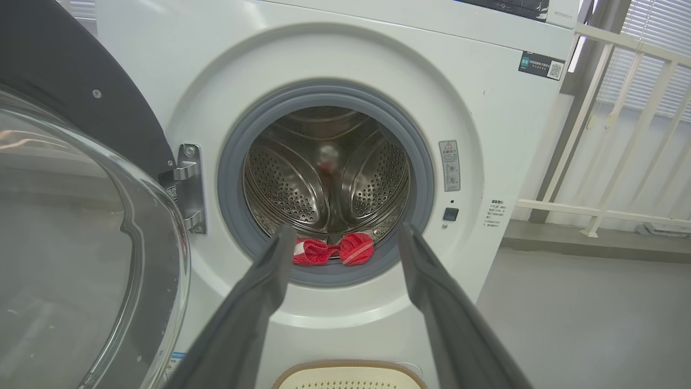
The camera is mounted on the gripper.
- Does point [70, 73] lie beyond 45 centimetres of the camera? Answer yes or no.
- no
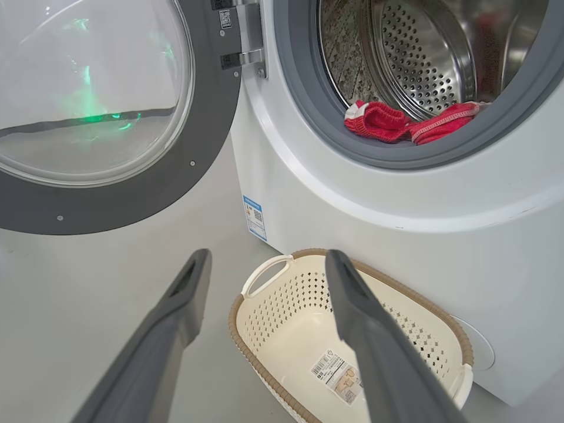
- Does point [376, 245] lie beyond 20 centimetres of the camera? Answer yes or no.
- yes
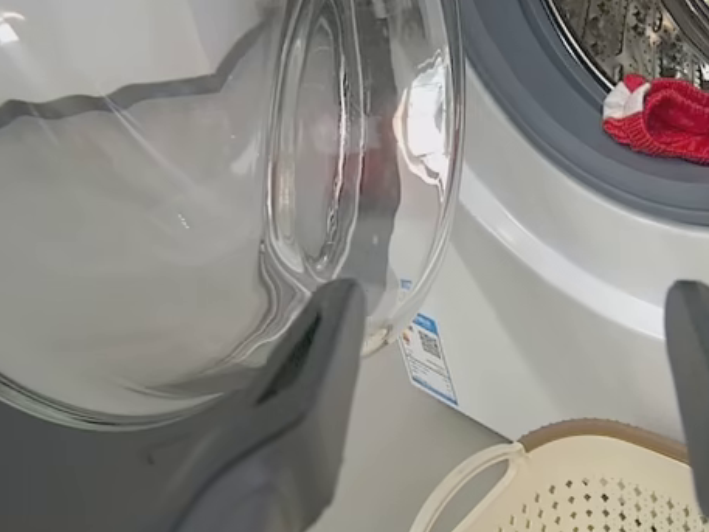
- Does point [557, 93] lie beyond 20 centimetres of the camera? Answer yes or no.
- yes
